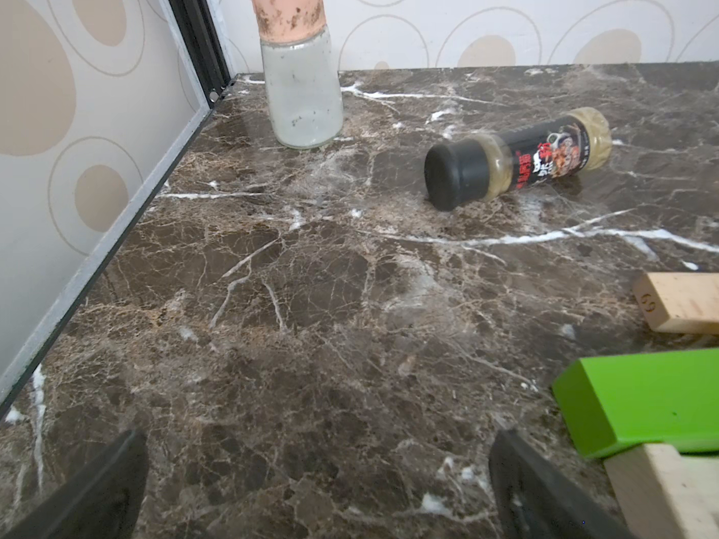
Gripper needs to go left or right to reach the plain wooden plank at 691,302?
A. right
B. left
A. right
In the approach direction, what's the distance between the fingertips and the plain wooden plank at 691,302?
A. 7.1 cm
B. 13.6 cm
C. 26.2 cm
A. 7.1 cm
